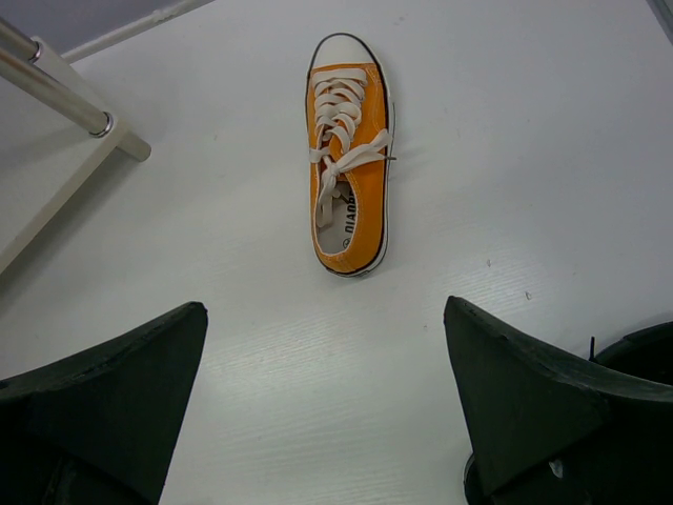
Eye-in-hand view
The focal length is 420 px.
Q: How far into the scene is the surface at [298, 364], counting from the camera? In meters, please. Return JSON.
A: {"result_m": 0.39}
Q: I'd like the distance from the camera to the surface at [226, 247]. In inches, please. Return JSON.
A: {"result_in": 17}
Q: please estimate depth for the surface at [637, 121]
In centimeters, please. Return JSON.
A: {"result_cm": 36}
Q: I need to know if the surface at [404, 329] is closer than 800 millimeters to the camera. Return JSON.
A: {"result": true}
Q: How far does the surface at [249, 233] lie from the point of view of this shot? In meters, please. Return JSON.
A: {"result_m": 0.43}
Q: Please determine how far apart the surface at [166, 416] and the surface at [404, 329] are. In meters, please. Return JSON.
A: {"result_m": 0.28}
